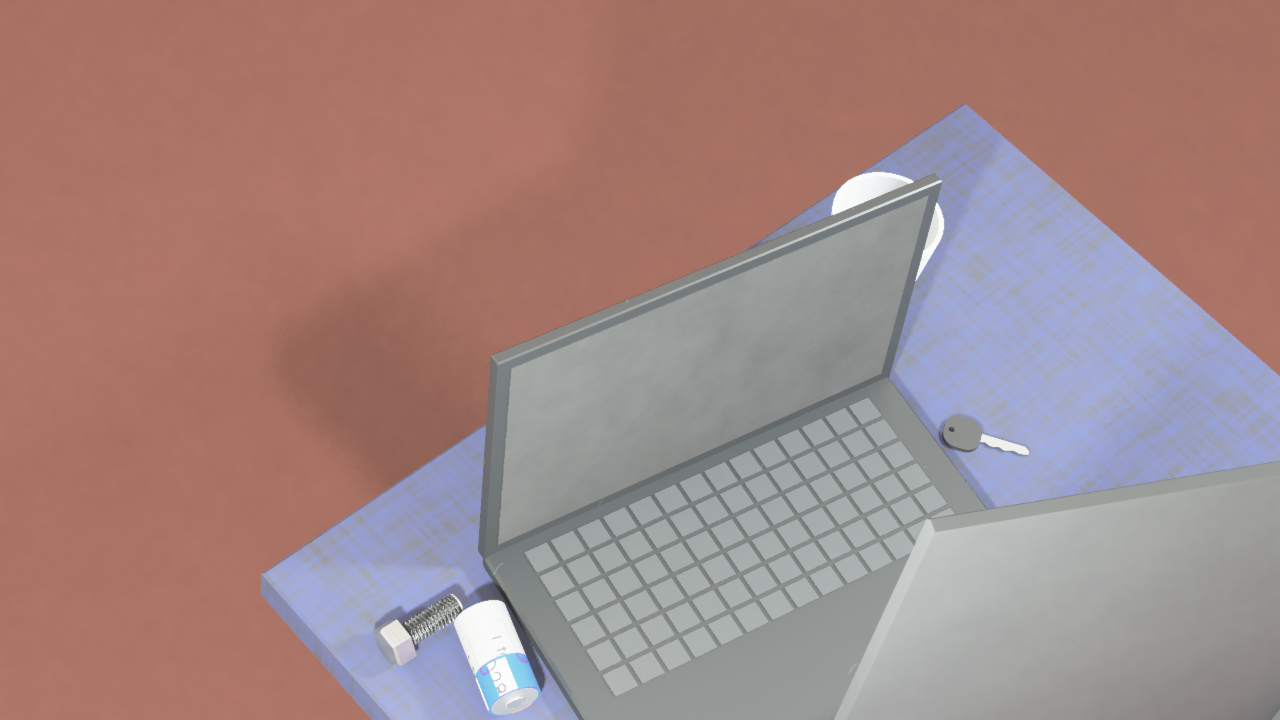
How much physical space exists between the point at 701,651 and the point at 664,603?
0.127ft

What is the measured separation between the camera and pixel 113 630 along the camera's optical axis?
211.7 centimetres

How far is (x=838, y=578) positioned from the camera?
148.9 cm

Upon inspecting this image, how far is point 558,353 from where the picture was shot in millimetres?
1343

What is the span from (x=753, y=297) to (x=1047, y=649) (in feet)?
1.304

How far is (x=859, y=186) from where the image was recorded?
156.3cm

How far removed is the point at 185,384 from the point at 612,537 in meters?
0.899

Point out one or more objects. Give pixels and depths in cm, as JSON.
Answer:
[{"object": "laptop", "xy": [719, 477], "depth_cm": 151.9}, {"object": "battery", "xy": [497, 658], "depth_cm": 140.2}]

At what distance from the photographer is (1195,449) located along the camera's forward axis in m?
1.601

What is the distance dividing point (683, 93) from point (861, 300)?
1117 millimetres

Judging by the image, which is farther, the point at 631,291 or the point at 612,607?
the point at 631,291

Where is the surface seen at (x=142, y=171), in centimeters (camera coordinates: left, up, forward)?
(50.5, 19.1, 241.2)

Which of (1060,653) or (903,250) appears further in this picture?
(903,250)

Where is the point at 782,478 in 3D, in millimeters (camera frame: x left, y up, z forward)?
(-92, -76, 1526)

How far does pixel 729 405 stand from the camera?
4.900 ft

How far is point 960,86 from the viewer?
8.654ft

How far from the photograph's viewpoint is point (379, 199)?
2.434m

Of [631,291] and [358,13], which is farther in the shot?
[358,13]
